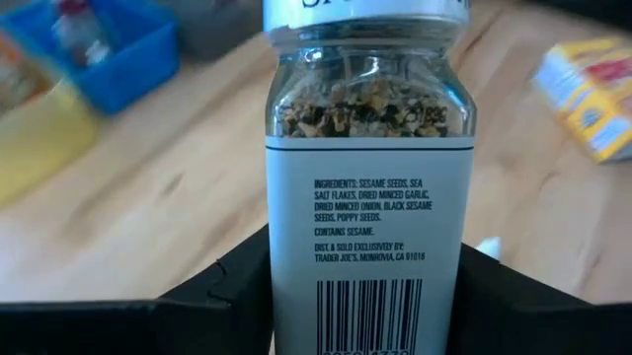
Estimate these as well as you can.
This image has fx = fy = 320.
Along the gripper's pointing direction, would the slotted blue basket at pixel (117, 80) lie beyond a 100 millimeters advance?

Yes

How far across, left or right, is the slotted blue basket at pixel (117, 80) from the jaws?

207 millimeters to the left

How far off is the spice jar at pixel (371, 109) from the hand's fingertips?

60 millimeters

To get my fingers lined up with the grey bin at pixel (222, 23), which way and how far do I move sideways?

115 millimeters to the left

If the hand keeps moving straight where it points, how far until the fingertips are level with the grey bin at pixel (222, 23)?

282 millimeters

